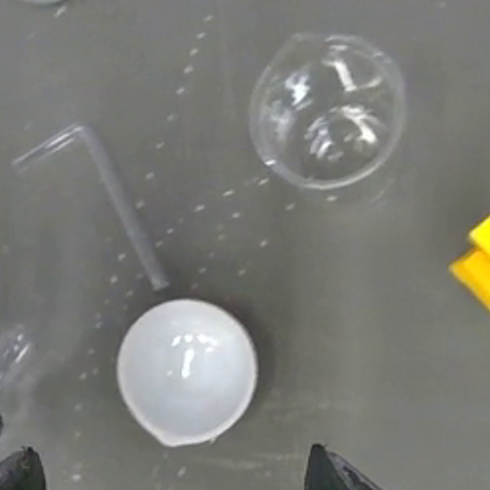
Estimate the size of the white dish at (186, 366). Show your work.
True size ≈ 6.4 cm
Opposite edges: (156, 307), (219, 433)
Apparent size = √((219 - 156)² + (433 - 307)²) = 141 px
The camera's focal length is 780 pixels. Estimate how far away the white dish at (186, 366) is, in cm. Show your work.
Distance = focal length · true size / apparent size = 780 · 6.4 / 141 = 35.4 cm
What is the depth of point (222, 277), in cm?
37.3
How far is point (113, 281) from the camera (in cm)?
38.9
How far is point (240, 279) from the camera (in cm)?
37.1
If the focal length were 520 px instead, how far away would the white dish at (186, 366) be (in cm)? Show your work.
Distance = focal length · true size / apparent size = 520 · 6.4 / 141 = 23.6 cm
